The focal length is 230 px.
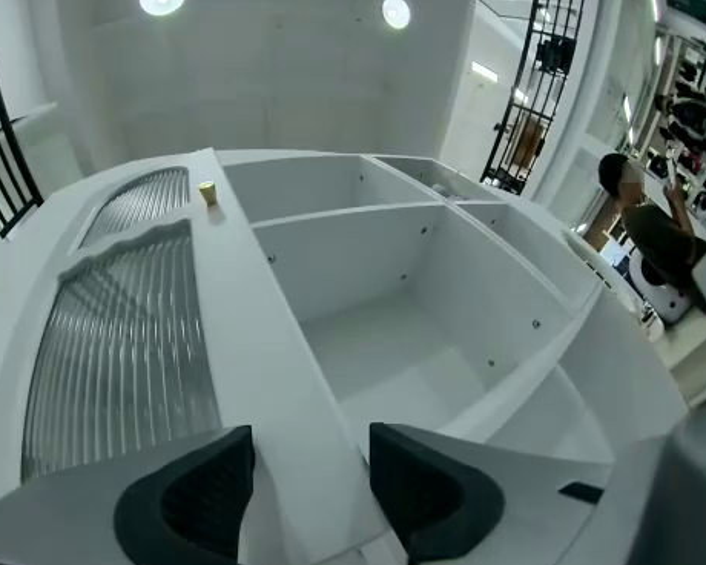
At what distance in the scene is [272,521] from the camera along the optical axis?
0.069 metres

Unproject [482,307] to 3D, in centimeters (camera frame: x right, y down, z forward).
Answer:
(26.9, 4.6, 46.1)

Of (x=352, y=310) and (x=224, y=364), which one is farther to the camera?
(x=352, y=310)

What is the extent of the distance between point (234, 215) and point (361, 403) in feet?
1.190

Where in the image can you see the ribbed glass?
[117, 355]

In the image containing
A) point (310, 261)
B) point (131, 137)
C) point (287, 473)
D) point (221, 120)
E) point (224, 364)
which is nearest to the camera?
point (287, 473)

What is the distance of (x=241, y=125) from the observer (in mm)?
3891

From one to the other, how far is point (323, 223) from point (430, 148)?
6.004m

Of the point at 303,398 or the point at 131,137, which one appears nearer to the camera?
the point at 303,398

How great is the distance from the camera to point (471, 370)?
48.4 cm

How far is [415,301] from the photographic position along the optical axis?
23.93 inches

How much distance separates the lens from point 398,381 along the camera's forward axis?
0.433 m

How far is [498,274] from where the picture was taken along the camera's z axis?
16.52 inches

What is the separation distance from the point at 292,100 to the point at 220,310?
18.161 feet

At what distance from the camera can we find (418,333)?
533 mm

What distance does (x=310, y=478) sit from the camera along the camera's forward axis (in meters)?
0.084

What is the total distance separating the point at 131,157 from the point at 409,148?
19.181ft

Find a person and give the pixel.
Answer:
(646, 223)

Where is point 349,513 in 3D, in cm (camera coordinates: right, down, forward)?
(0.3, 10.5, 7.7)
